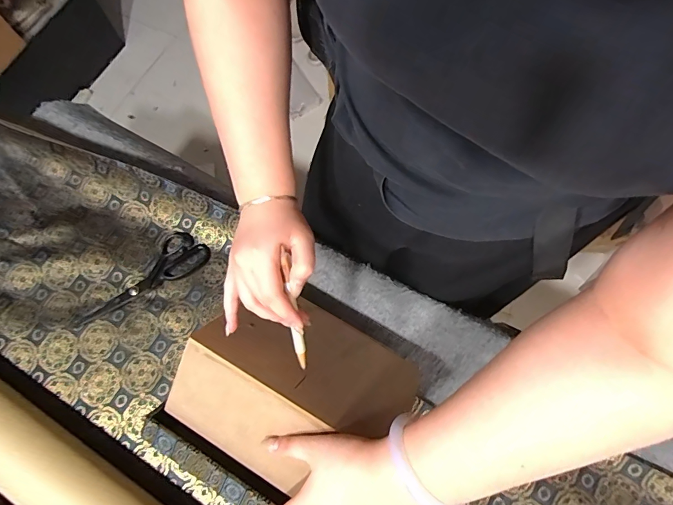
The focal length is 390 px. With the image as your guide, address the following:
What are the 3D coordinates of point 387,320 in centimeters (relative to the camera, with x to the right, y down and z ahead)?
(8.4, 11.2, 65.0)

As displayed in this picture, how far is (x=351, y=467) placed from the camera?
13.56 inches

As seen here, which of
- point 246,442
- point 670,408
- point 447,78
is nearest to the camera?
point 447,78

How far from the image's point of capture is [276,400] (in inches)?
16.08

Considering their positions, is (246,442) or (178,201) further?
(178,201)

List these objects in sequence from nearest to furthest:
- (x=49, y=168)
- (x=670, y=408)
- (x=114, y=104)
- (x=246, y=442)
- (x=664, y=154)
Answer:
(x=664, y=154) < (x=670, y=408) < (x=246, y=442) < (x=49, y=168) < (x=114, y=104)

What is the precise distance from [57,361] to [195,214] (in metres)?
0.324

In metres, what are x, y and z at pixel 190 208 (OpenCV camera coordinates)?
(-0.261, -0.079, 0.703)

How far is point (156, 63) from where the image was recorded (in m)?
1.787

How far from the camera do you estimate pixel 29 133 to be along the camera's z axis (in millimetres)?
714

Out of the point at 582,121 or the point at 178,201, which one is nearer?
the point at 582,121

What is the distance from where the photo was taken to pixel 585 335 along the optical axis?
26.4 centimetres

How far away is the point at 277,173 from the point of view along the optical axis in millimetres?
418

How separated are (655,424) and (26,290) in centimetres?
86.5

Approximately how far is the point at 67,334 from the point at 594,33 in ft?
2.545

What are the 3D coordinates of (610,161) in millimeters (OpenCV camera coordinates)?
(135, -44, 193)

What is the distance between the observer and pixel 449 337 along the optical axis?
63.8 centimetres

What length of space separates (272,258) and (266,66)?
18.5 cm

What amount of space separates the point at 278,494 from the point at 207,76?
1.424 ft

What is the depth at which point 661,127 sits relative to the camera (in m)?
0.164

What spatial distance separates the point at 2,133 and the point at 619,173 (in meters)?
0.963

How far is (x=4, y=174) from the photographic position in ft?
2.457

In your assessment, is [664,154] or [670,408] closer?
[664,154]
